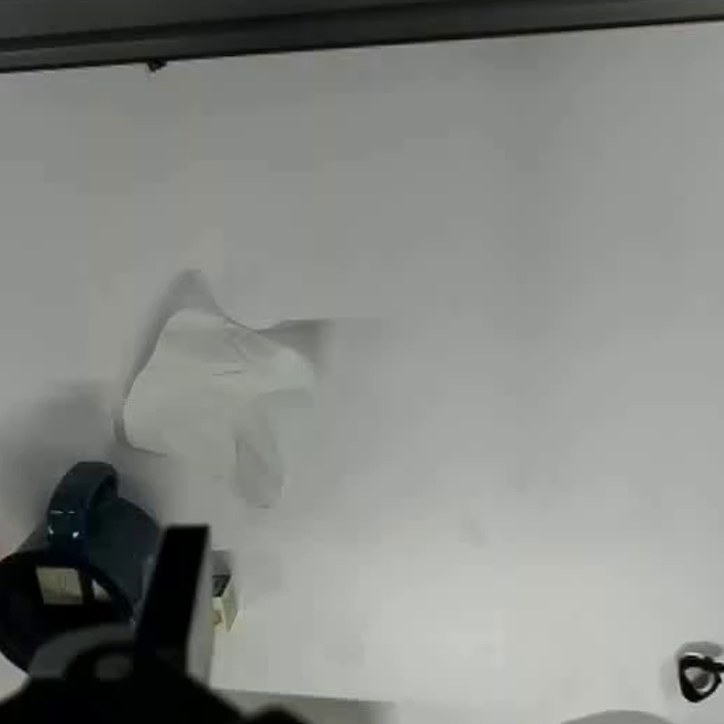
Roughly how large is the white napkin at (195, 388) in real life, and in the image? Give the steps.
Actual span ≈ 9.9 cm
Opposite edges: (146, 364), (282, 432)
Span in pixels = √((282 - 146)² + (432 - 364)²) = 152 px
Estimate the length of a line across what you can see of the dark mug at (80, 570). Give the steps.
Actual span ≈ 13.0 cm
Opposite edges: (11, 661), (133, 503)
Span in pixels = √((133 - 11)² + (661 - 503)²) = 200 px
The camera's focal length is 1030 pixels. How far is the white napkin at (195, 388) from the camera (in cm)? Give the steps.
Distance = focal length · actual span / span in pixels = 1030 · 9.9 / 152 = 67.1 cm
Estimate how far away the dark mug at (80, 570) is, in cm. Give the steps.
Distance = focal length · actual span / span in pixels = 1030 · 13.0 / 200 = 67.0 cm
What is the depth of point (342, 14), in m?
0.580
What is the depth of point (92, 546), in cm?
65.4
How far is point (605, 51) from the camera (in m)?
0.553
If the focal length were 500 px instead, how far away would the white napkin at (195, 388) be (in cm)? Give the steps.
Distance = focal length · actual span / span in pixels = 500 · 9.9 / 152 = 32.6 cm
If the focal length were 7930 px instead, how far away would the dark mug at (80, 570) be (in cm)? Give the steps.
Distance = focal length · actual span / span in pixels = 7930 · 13.0 / 200 = 515.5 cm
